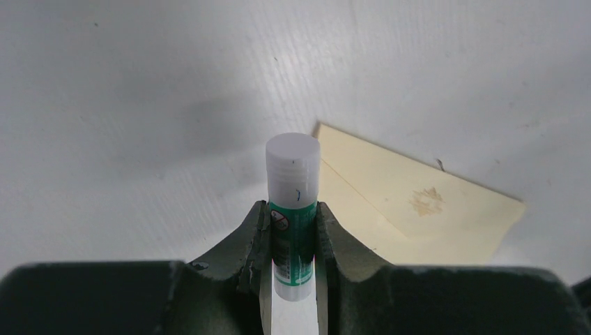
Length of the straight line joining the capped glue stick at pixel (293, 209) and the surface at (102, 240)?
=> 14.7 cm
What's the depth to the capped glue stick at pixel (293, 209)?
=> 11.9 cm
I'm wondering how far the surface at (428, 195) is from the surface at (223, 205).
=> 15.8 cm
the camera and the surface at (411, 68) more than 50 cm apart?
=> no
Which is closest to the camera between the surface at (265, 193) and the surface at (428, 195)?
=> the surface at (265, 193)
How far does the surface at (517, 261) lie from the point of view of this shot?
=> 30.2 cm
